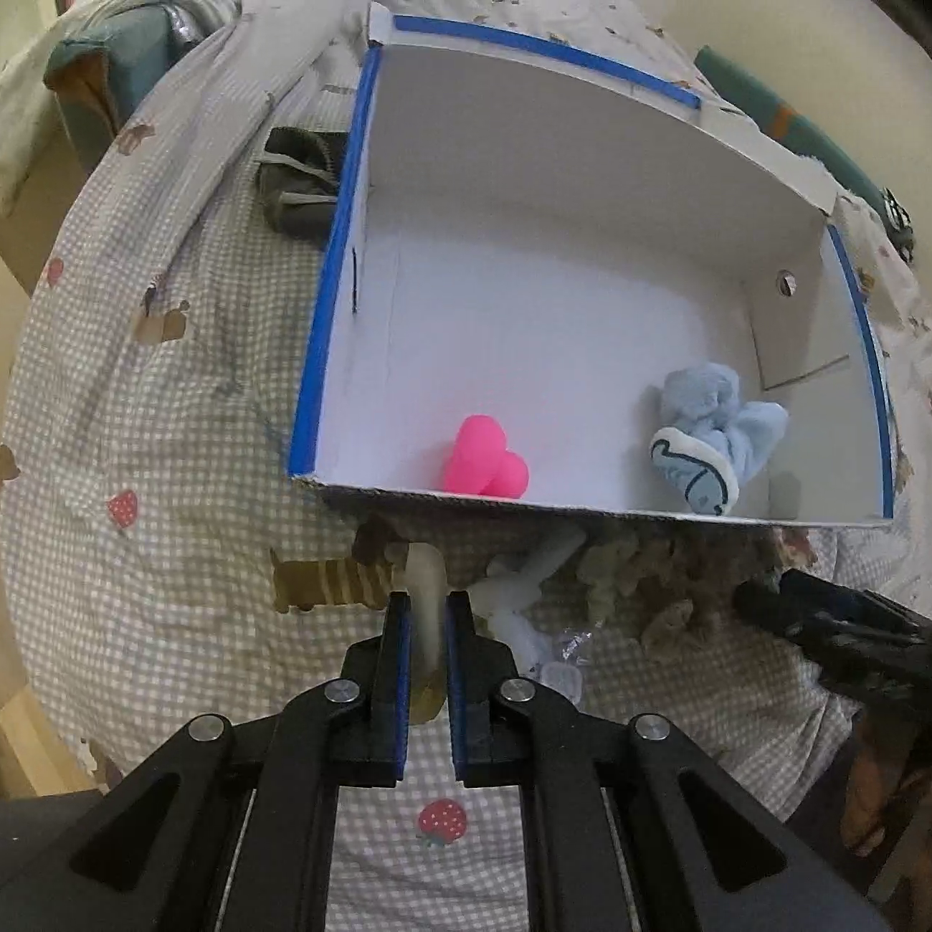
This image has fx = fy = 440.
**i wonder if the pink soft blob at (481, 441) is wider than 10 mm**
Yes

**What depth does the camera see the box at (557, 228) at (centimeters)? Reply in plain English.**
The camera is separated from the box at (557, 228) by 27.0 cm.

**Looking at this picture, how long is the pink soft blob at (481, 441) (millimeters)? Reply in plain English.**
A ruler laid along the pink soft blob at (481, 441) would read about 38 mm.

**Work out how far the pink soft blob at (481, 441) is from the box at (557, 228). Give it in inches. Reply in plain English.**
The vector from the pink soft blob at (481, 441) to the box at (557, 228) has a length of 7.6 in.

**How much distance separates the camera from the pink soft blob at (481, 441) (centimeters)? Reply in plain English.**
Seen from the camera, the pink soft blob at (481, 441) lies at a depth of 20.0 cm.

